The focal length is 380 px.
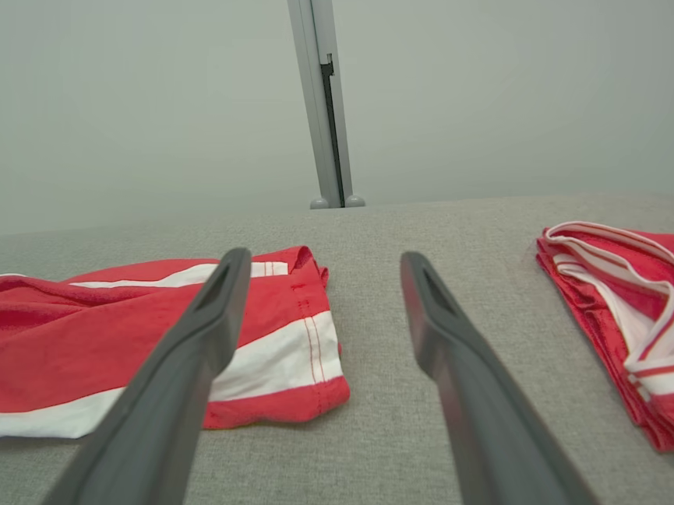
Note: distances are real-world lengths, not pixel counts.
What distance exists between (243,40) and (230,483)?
0.640 metres

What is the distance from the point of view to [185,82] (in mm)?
665

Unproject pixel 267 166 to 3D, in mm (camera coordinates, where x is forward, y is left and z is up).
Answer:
(731, 134, 167)

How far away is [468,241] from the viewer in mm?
349

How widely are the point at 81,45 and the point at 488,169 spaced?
30.00 inches

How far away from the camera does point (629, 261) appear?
259mm

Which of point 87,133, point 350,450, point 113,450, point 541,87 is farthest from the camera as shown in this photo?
point 87,133

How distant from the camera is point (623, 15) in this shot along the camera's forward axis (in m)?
0.524

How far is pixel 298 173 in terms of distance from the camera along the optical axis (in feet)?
2.397

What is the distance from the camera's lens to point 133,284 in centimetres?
27.3

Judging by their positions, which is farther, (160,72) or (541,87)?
(160,72)

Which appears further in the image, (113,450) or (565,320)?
(565,320)

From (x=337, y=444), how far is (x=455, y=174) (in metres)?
0.586

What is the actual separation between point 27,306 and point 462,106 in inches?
24.66

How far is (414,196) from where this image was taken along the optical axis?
2.382ft

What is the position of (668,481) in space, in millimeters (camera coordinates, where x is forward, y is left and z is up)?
(171, -150, -104)

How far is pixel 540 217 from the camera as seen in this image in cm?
37.7

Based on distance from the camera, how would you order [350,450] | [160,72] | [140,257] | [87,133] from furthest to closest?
[87,133], [160,72], [140,257], [350,450]

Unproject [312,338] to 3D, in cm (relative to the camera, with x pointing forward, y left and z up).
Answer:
(21.8, 1.4, -4.9)

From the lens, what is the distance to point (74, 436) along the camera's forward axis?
0.215 metres

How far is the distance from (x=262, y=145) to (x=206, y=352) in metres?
0.679

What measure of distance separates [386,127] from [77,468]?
2.194 feet

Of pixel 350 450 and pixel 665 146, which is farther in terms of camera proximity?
pixel 665 146
